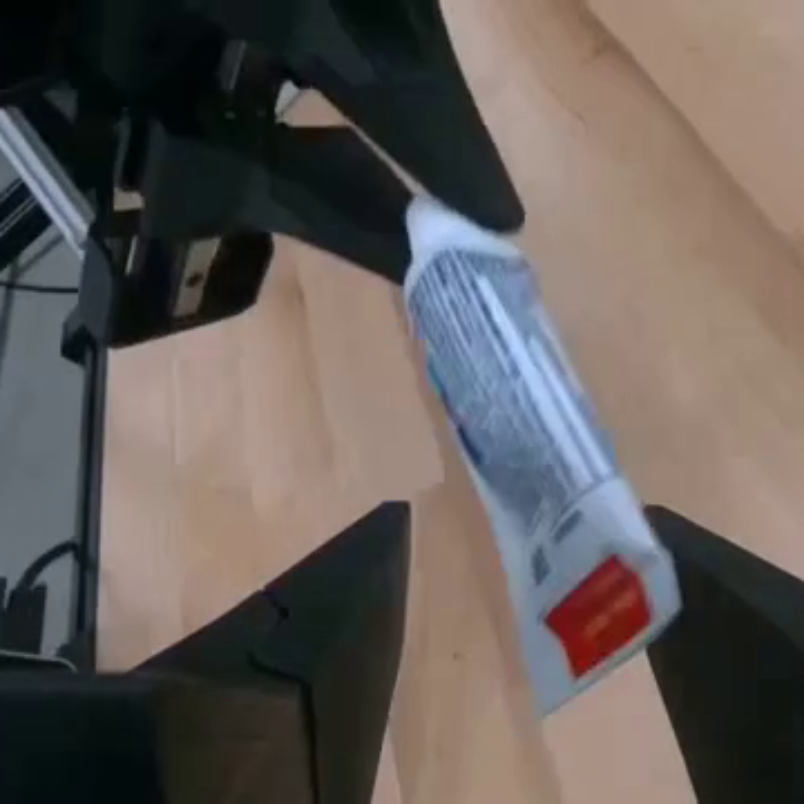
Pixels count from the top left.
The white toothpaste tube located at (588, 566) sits 1.6 centimetres from the gripper's fingertips.
